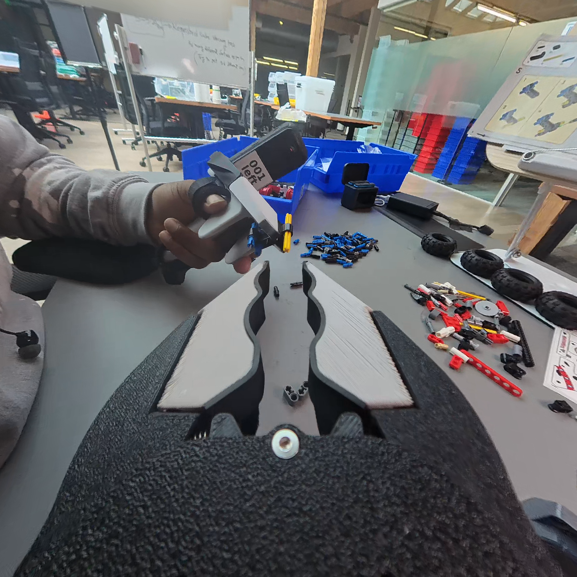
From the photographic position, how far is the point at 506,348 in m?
0.266

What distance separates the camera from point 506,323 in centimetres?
29.2

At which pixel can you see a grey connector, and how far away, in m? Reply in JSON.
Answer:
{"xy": [295, 395], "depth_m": 0.193}

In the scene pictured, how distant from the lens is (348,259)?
38.2cm

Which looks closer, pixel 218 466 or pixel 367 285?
pixel 218 466

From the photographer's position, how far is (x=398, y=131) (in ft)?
16.381

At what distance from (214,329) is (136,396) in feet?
0.097

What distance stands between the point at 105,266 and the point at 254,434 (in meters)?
0.255

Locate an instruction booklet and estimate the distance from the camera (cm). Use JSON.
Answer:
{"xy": [537, 103], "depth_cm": 32.1}

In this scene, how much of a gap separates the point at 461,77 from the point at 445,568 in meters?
5.519

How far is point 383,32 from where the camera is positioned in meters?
4.727

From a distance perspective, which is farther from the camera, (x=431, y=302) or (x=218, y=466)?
(x=431, y=302)

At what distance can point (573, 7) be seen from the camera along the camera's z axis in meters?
2.872

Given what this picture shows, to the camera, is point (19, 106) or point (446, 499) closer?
point (446, 499)

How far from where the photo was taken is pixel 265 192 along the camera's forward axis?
532 mm

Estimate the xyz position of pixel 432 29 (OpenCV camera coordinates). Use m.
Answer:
(2.383, -4.273, 3.996)

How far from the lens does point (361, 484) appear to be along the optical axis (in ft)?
0.151

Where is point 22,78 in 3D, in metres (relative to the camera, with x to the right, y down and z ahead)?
(-3.173, -2.496, 2.883)

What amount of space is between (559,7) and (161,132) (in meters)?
5.024

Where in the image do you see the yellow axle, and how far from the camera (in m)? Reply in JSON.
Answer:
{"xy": [287, 233], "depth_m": 0.166}
